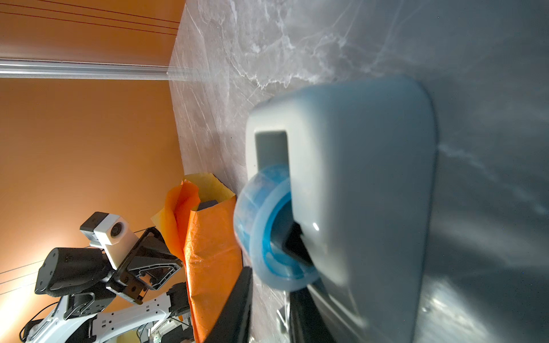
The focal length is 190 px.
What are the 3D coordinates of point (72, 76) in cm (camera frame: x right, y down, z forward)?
(-69.3, -30.1, 67.9)

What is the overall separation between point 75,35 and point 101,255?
0.519m

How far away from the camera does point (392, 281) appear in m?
0.070

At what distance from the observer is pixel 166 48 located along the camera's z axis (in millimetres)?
614

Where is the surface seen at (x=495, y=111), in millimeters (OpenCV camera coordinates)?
(66, -15, 56)

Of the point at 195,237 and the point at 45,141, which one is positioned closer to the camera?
the point at 195,237

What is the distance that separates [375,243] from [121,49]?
798mm

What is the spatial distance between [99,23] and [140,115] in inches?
15.64

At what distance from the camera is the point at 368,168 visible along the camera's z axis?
0.179 feet

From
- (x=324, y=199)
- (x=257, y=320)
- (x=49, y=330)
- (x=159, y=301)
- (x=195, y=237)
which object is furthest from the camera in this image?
(x=159, y=301)

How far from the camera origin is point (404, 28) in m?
0.071

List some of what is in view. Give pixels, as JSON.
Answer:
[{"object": "gift box", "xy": [208, 205]}]

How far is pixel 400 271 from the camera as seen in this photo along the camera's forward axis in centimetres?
7.1

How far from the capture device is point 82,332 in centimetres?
48.5

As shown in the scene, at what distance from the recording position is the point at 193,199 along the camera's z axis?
12.08 inches

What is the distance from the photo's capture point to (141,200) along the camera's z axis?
0.839 meters

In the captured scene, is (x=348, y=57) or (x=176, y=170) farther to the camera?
(x=176, y=170)

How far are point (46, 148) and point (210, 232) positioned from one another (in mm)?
842
